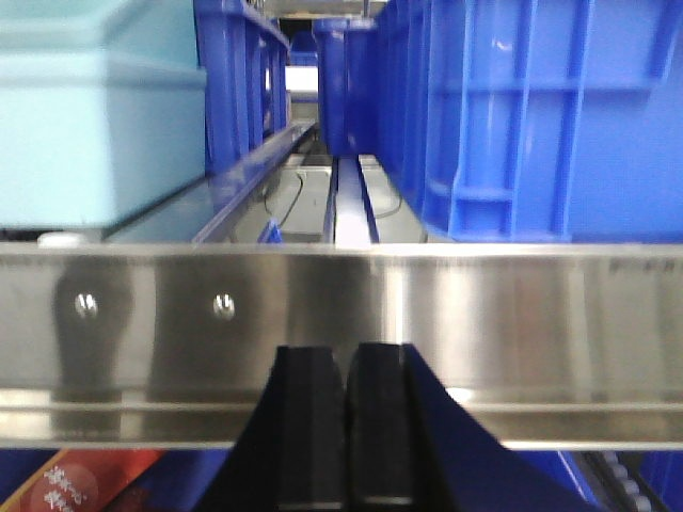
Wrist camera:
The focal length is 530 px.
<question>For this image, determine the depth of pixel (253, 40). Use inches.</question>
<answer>24.0 in</answer>
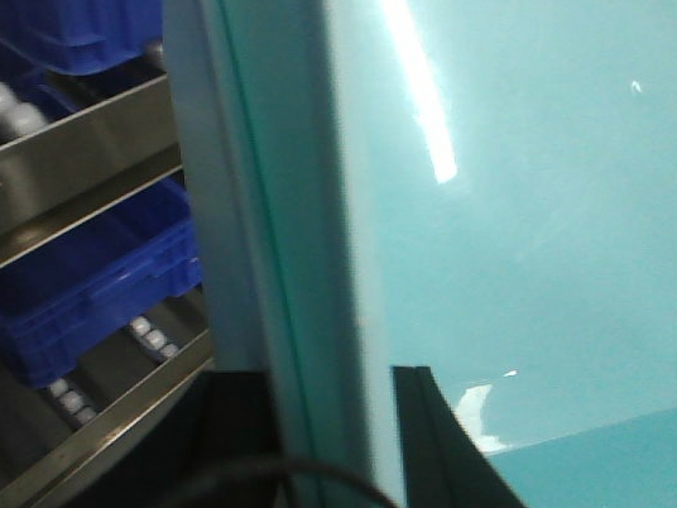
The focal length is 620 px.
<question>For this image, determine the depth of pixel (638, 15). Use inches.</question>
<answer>8.2 in</answer>
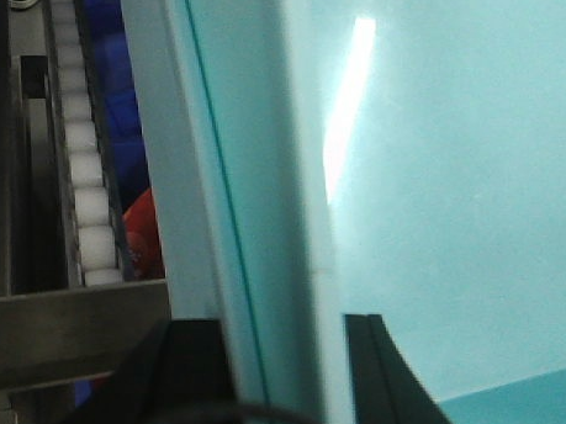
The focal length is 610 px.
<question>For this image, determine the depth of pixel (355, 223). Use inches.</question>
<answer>7.7 in</answer>
